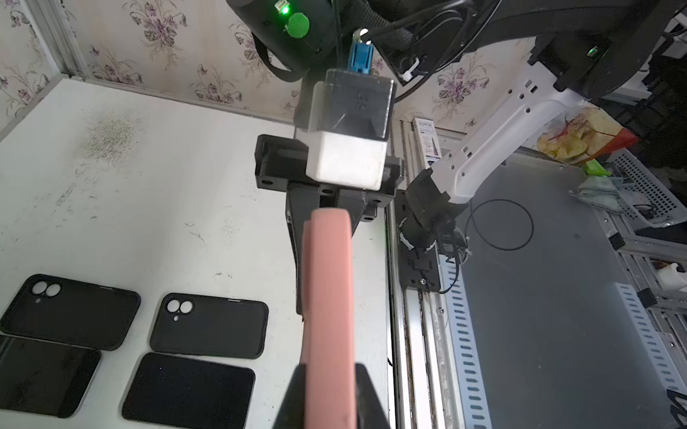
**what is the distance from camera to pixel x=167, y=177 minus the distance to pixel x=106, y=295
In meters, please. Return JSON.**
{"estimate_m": 0.129}

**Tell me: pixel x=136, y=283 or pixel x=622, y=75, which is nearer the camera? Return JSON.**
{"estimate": "pixel x=622, y=75"}

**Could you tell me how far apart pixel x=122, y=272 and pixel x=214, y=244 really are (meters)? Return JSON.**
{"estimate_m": 0.133}

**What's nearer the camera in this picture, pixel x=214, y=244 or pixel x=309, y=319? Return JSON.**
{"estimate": "pixel x=309, y=319"}

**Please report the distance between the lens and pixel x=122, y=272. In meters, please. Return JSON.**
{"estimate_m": 0.482}

